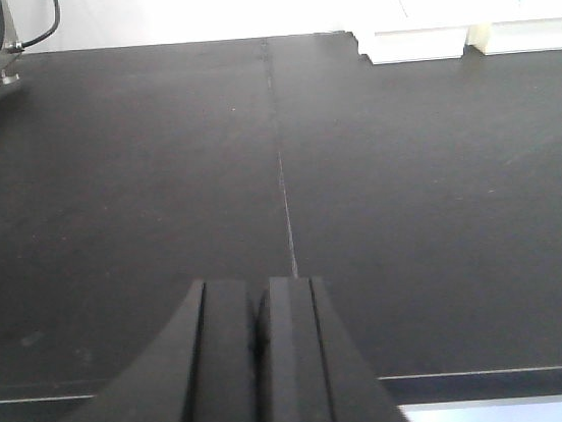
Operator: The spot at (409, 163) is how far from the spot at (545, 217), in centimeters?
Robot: Somewhere around 12.4 centimeters.
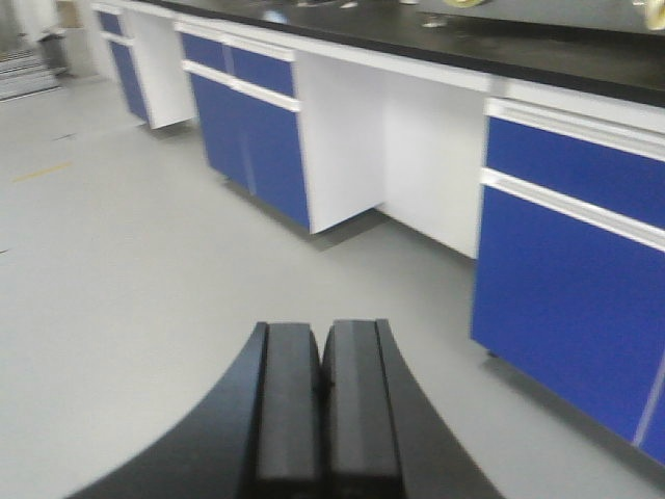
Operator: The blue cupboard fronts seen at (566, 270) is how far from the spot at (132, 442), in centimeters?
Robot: Somewhere around 98.9 centimeters.
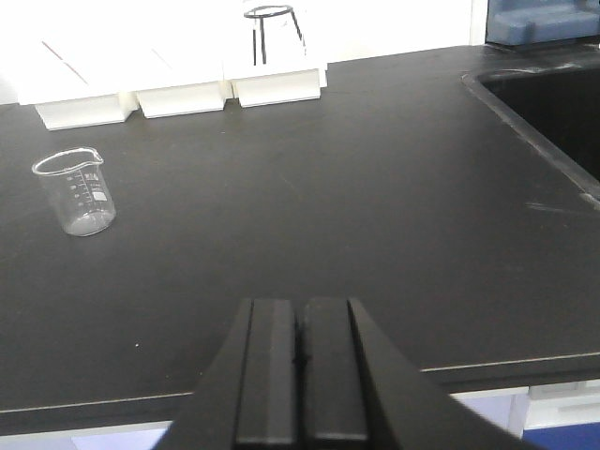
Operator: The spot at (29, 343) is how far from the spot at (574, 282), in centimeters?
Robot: Somewhere around 40.7 centimeters.
